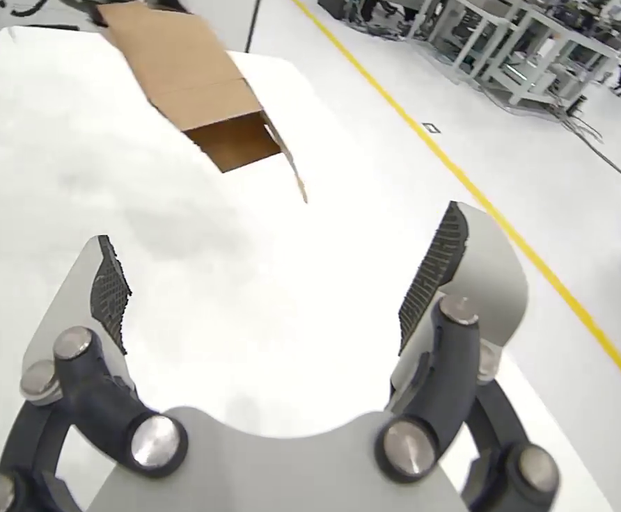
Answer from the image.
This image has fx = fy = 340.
Q1. The spot at (301, 272) — depth in mm? Leave out the unit.
A1. 426

Q2. Compute the depth of the spot at (2, 403) in camera coordinates. Use mm. Leave out the unit.
A2. 247

Q3. How much farther from the camera is the spot at (452, 158) than the spot at (585, 478) in mm? Leave out the unit.
A3. 1903

Q4. Distance of the spot at (46, 115) from the lens in mm? Leave out the unit.
A4. 418

Q5. Estimate the distance that separates the spot at (46, 115) and the spot at (2, 403). Use mm. Leave out the unit.
A5. 380

Q6. How far from the camera would you say the spot at (182, 200) is in mm? Leave out the unit.
A6. 423

Q7. Find the depth of the spot at (366, 271). Use mm. Leave out the unit.
A7. 463

Q8. Give an estimate of the distance between the spot at (452, 158) and the spot at (585, 478). Use mm. Leave out the unit.
A8. 2207

